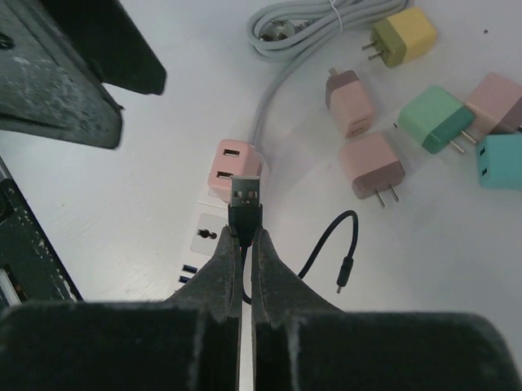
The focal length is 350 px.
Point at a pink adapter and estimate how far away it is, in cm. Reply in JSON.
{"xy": [237, 160], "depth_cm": 25.9}
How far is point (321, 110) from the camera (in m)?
0.342
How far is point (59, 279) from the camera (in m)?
0.340
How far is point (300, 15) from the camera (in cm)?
33.4
